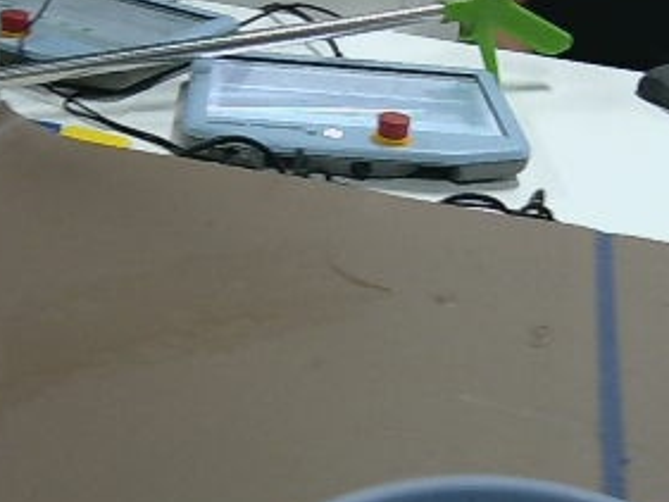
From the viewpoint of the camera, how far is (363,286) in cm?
55.2

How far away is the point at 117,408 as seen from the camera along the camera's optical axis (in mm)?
443

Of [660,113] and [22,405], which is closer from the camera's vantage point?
[22,405]

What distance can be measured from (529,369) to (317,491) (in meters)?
0.134

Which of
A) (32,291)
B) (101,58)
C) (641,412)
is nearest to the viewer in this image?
(641,412)

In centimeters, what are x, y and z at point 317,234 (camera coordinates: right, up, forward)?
(-0.9, 0.9, 59.7)

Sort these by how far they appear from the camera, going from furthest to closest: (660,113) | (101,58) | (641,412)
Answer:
(660,113), (101,58), (641,412)

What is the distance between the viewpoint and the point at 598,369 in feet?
1.655

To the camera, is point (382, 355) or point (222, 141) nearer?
point (382, 355)

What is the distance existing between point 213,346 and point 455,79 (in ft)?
2.147

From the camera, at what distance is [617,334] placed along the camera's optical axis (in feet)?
1.755

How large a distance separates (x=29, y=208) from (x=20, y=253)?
0.048 metres

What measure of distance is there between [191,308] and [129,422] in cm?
9.1

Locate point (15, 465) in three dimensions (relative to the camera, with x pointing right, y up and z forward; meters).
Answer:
(-0.116, -0.078, 0.407)

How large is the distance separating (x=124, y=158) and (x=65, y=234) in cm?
10.4

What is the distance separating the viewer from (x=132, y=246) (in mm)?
562

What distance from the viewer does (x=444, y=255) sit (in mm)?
590

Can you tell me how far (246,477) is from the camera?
0.414 meters

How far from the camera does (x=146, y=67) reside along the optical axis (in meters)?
1.048

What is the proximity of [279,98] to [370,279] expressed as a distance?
457 millimetres

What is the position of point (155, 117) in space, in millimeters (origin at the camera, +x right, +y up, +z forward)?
(-157, 118, 979)

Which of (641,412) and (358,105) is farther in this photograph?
(358,105)

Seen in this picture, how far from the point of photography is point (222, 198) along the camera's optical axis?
0.624 m
